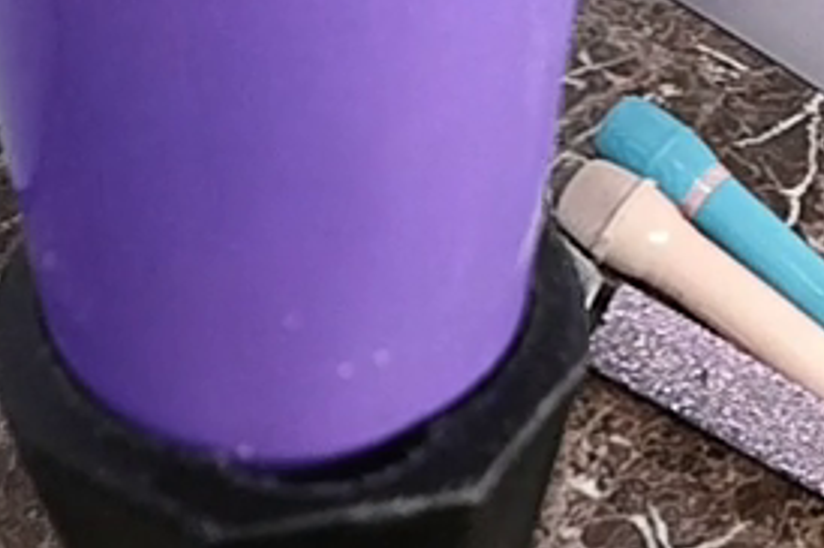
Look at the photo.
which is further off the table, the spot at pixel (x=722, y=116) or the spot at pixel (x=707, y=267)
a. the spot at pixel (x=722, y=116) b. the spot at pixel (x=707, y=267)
b
